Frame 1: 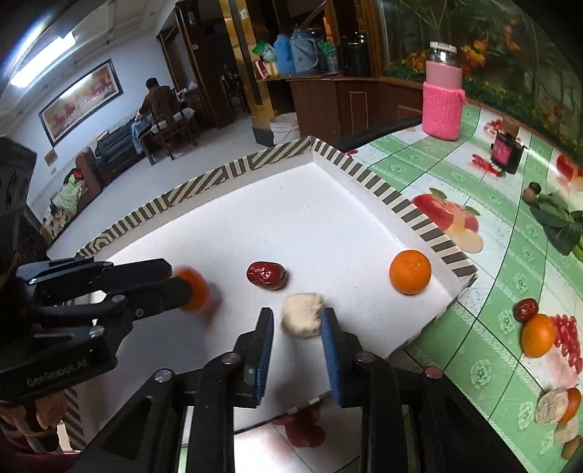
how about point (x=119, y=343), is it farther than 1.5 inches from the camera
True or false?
True.

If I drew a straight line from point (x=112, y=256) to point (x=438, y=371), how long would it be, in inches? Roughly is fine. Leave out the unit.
12

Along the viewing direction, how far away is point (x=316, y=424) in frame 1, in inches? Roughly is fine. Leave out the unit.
4

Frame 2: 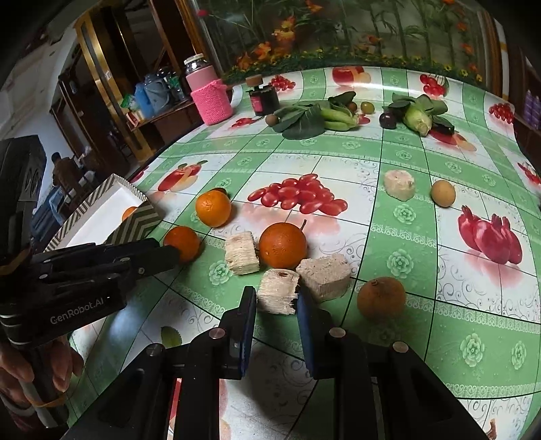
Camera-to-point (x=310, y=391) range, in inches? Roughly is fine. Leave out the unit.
4

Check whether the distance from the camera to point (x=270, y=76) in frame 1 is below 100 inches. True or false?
True.

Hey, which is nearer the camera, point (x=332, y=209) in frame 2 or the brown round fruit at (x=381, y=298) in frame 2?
brown round fruit at (x=381, y=298) in frame 2

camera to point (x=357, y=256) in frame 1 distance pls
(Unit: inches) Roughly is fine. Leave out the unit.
7

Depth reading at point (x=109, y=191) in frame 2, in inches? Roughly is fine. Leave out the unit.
12

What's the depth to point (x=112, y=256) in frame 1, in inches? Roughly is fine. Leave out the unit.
8

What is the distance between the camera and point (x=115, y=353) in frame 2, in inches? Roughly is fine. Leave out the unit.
5

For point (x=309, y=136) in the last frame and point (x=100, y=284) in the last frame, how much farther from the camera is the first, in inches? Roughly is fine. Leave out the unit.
7

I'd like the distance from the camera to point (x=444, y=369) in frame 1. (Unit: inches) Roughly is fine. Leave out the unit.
4

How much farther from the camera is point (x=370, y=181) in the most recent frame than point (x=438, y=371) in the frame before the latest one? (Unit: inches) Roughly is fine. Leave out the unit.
5

